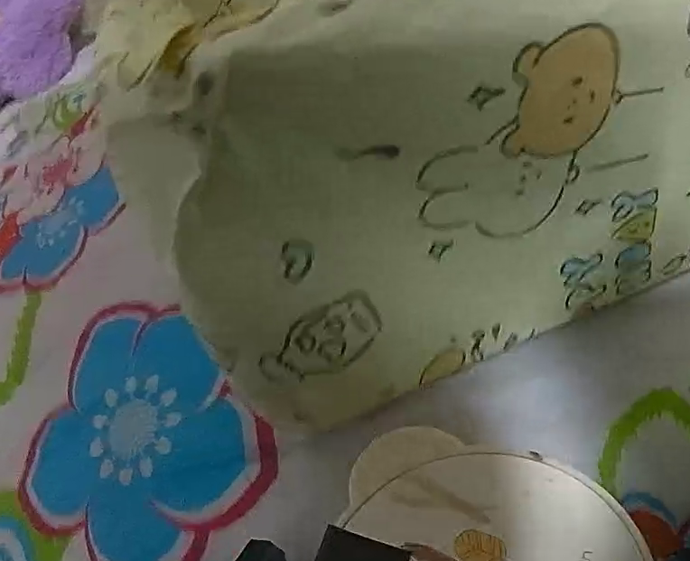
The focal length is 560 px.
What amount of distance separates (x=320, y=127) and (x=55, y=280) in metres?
0.176

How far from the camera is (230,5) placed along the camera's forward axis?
186 millimetres

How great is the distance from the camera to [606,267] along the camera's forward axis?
4.74 inches

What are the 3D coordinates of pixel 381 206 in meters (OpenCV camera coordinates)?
(0.005, -0.011, 0.083)

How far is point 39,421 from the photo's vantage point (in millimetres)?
158

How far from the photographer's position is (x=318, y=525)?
12.0 cm

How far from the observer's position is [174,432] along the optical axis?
145mm

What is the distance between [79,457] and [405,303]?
4.33 inches

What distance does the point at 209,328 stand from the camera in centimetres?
9.1

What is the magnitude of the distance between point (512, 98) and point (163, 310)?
0.135 m

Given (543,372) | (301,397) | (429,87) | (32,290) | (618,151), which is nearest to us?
(429,87)

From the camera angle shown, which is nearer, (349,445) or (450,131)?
(450,131)

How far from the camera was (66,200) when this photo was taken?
0.241 m

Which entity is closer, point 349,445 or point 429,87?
point 429,87

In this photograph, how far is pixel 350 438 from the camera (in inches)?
5.20

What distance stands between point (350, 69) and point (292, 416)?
79 mm

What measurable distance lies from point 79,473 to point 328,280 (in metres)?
0.105

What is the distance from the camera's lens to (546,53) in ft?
0.230

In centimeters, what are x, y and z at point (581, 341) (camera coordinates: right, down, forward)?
(6.3, 1.5, 13.8)

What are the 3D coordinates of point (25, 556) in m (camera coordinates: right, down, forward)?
(-0.098, 0.071, 0.129)

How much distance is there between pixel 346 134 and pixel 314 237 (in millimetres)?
18

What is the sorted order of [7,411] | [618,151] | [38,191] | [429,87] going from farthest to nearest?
[38,191], [7,411], [618,151], [429,87]
